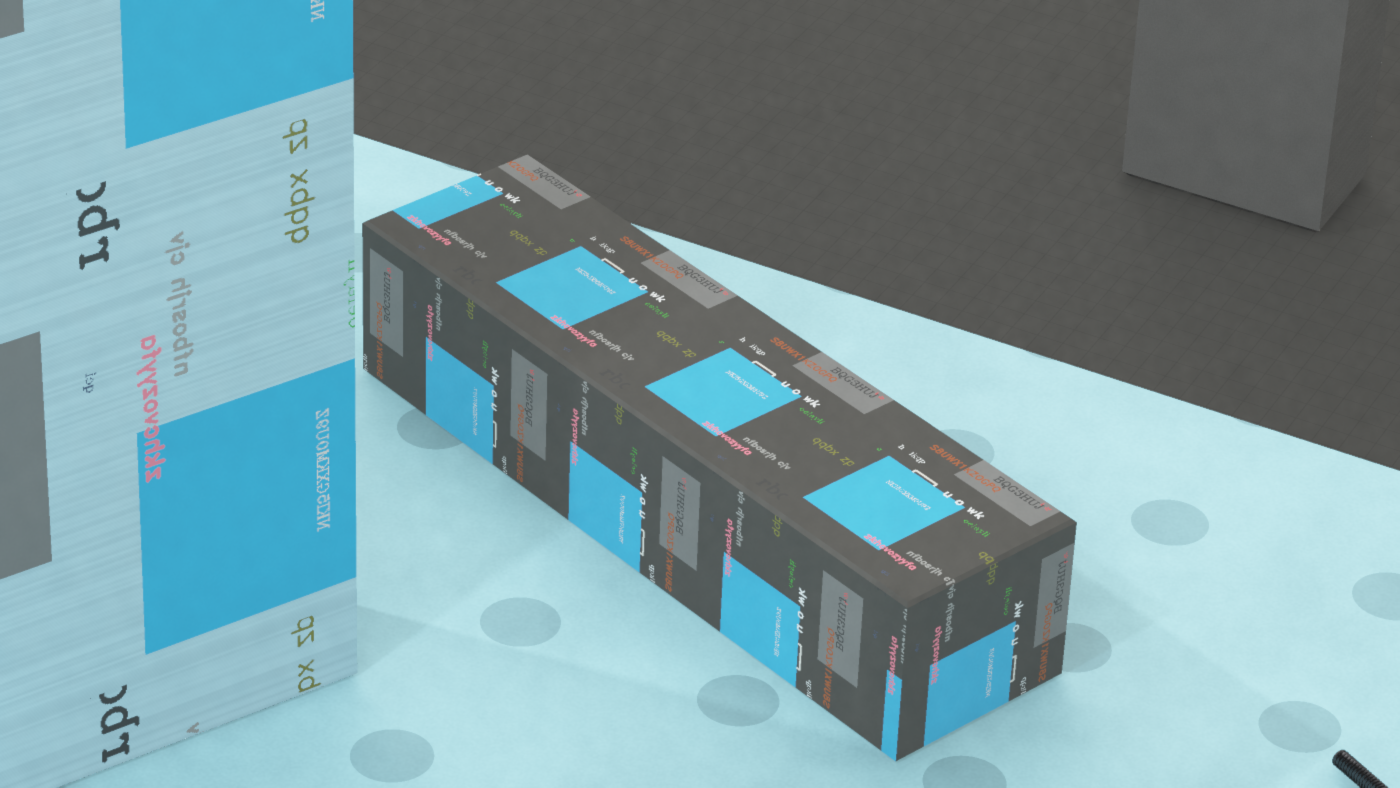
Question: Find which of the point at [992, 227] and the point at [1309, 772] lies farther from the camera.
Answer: The point at [992, 227].

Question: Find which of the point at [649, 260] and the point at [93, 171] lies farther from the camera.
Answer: The point at [649, 260].

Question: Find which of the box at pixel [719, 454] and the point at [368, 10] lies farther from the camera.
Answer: The point at [368, 10].

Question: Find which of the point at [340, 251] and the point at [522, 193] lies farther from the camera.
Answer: The point at [522, 193].

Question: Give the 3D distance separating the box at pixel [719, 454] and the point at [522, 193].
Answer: 4.2 inches.

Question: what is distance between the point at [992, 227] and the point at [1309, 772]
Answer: 71.1 inches.

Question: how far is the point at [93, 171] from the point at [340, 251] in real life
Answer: 2.5 inches.

